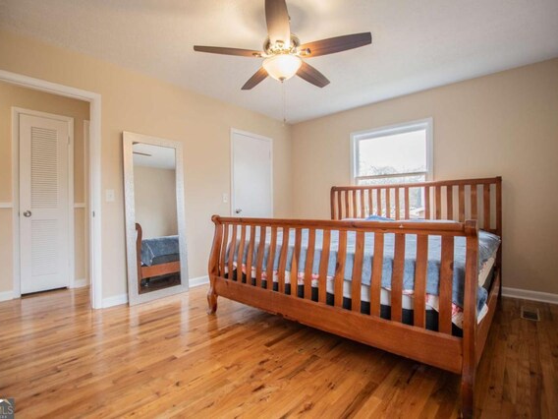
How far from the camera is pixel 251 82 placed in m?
2.47

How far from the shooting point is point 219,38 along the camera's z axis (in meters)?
2.43

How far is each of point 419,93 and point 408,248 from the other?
2689 mm

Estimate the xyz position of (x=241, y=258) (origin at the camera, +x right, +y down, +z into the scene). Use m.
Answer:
(-0.34, 0.43, 2.46)

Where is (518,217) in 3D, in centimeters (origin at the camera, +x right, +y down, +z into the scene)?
(255, 9, 312)

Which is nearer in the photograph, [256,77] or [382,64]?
[256,77]

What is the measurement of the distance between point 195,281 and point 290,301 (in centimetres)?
190

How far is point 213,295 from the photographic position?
2647mm

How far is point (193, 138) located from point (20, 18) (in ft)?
5.94

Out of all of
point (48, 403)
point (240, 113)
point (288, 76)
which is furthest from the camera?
point (240, 113)

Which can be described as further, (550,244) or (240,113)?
(240,113)

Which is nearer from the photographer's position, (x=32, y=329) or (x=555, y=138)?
(x=32, y=329)

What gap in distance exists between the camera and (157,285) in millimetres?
3136

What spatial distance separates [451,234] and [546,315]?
2118 mm

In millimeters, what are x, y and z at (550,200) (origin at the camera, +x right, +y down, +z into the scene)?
(2733, -94, 2960)

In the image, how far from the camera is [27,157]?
313cm

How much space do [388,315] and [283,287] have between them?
764 mm

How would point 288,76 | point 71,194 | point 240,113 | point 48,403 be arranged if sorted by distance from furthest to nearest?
point 240,113 > point 71,194 > point 288,76 > point 48,403

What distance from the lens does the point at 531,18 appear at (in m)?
2.29

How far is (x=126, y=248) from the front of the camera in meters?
2.92

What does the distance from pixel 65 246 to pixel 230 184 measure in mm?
2227

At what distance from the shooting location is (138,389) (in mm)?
1538

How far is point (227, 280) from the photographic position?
254cm
